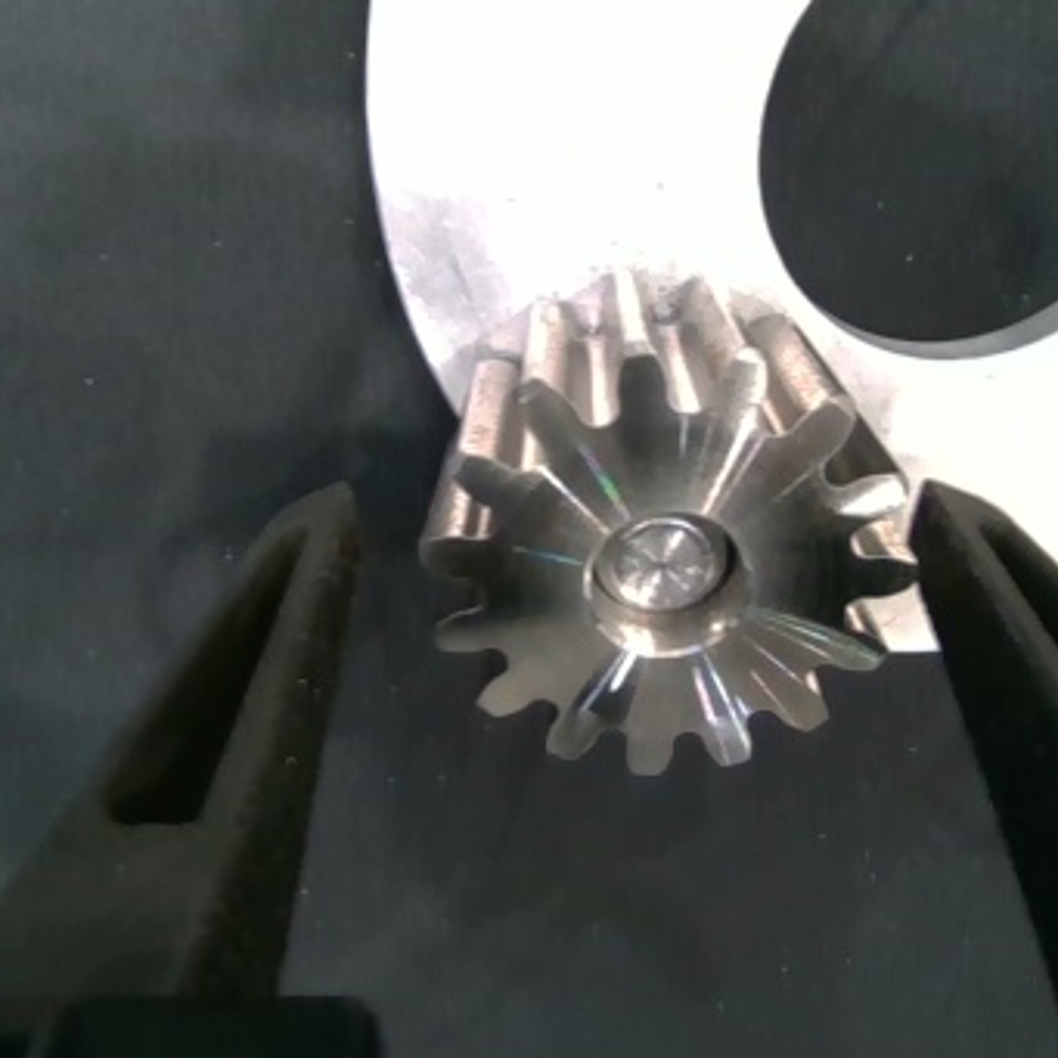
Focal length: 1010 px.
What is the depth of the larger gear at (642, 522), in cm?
10.6
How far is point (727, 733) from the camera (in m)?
0.113
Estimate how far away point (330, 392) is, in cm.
13.8
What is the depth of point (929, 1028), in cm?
19.5
